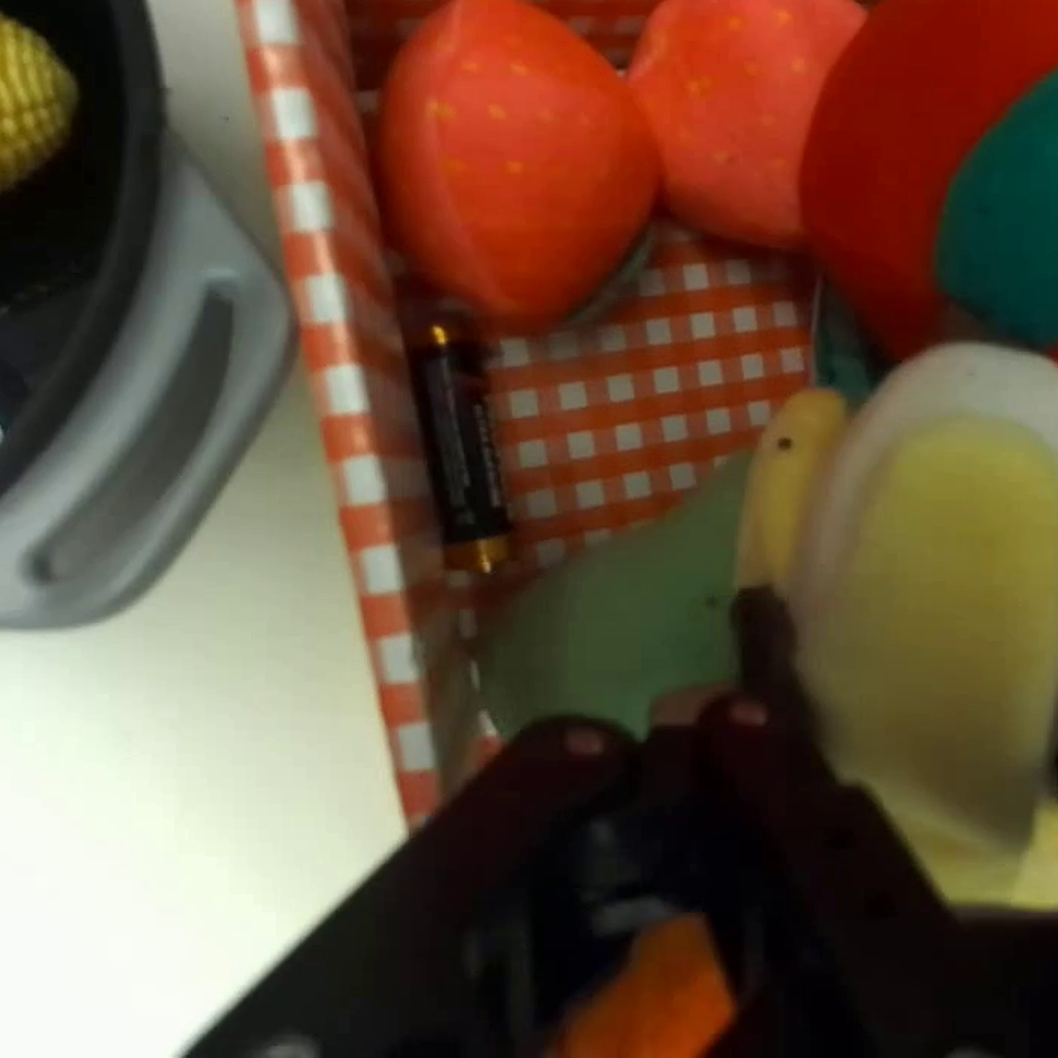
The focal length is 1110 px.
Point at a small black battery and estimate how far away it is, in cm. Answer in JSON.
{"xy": [463, 452], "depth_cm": 20.6}
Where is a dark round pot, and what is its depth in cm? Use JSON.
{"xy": [122, 287], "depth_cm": 13.9}
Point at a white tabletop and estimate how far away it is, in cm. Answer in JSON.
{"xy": [85, 846], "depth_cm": 20.3}
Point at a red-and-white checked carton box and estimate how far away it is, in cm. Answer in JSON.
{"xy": [340, 316], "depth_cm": 13.5}
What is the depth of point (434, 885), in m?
0.097
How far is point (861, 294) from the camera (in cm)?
18.4
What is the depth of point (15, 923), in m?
0.199
